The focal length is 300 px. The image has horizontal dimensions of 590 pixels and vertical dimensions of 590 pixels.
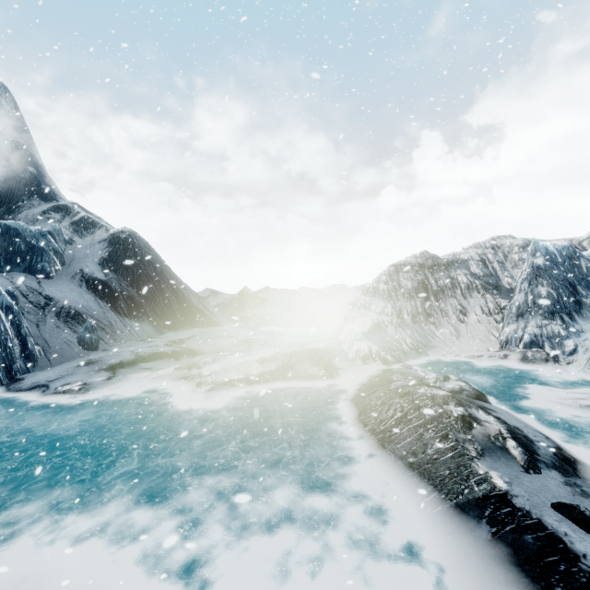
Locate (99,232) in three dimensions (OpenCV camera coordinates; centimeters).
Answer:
(-2061, -655, 3103)

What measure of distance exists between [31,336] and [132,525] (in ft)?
58.3

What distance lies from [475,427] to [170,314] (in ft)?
85.4

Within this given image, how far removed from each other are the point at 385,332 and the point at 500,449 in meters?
9.57

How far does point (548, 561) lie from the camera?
3.67 m

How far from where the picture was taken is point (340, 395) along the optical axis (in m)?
10.2

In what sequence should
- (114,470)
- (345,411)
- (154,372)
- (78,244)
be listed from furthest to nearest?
(78,244), (154,372), (345,411), (114,470)

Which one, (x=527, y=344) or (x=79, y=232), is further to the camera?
(x=79, y=232)

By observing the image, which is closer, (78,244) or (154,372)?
(154,372)

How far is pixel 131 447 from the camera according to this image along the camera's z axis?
8.03m

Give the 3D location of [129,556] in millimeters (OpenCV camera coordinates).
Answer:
(-2590, 4091, 4617)

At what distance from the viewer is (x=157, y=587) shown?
4098 mm

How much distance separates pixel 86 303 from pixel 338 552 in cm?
2413

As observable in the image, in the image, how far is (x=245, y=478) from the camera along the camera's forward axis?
6293 millimetres

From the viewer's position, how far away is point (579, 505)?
4156 mm

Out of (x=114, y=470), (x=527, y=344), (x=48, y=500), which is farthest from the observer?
(x=527, y=344)

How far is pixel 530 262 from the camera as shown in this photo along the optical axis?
15.9m

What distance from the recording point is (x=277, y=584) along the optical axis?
4.05 metres

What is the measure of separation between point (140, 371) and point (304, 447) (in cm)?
1059

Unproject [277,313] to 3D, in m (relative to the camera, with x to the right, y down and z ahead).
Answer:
(-2.31, 2.56, 39.91)

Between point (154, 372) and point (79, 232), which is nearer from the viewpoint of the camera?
point (154, 372)

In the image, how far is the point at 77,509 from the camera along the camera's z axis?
5.79 meters

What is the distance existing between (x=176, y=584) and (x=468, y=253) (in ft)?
71.9
